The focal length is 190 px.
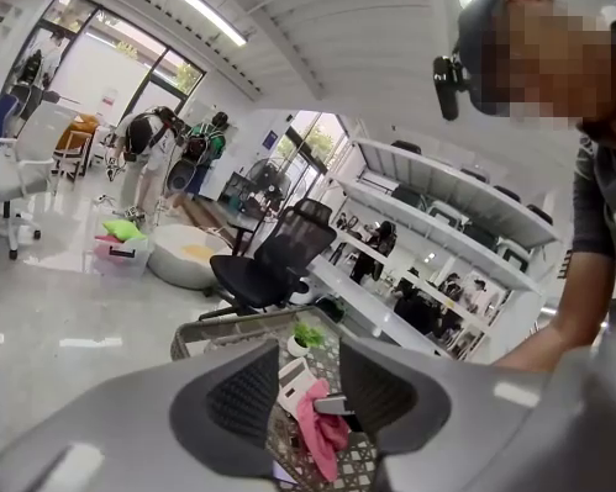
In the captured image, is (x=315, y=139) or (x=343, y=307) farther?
(x=315, y=139)

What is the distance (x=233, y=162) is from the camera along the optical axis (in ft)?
11.779

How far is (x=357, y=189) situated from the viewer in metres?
1.514

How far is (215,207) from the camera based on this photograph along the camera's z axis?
11.322 ft

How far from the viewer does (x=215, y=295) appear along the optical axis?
4.820 ft

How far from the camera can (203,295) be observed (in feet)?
4.543

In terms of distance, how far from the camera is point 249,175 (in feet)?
14.027

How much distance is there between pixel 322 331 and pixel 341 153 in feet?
5.096

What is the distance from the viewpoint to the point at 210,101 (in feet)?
9.163

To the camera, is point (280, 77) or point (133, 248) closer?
point (133, 248)

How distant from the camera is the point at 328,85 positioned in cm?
225.1

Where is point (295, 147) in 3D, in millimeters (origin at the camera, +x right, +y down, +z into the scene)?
(-372, -3020, 5286)

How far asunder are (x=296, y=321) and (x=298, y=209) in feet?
3.419

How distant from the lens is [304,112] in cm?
482.2

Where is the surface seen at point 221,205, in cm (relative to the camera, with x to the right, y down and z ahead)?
(-187.7, -89.3, 378.2)

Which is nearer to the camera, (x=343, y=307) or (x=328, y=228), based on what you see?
(x=328, y=228)

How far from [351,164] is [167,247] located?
7.276 meters

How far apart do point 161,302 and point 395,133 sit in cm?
691.3

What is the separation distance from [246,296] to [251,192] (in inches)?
156.94

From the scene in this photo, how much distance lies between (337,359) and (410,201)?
1.323 meters

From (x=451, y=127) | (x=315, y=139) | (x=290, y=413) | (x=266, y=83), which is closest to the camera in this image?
(x=290, y=413)

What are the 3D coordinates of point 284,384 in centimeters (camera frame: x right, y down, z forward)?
(-4.6, 27.6, 31.7)

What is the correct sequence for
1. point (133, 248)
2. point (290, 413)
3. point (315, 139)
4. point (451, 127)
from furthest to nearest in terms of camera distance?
point (315, 139) > point (451, 127) > point (133, 248) > point (290, 413)
